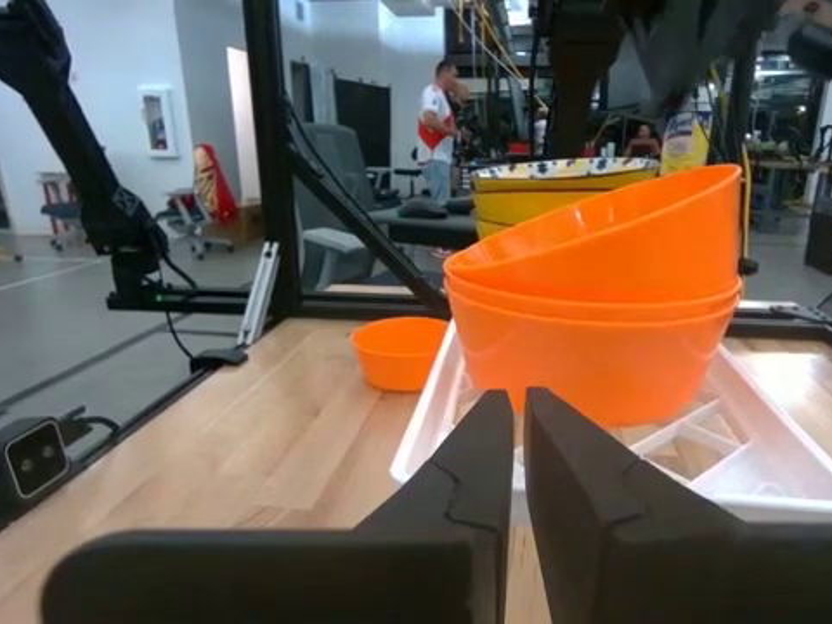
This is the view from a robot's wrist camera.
Prompt: Straight-line distance, gripper fingertips to the orange bowl seen at (403, 357)? I need it in mm.
Response: 447mm, roughly.

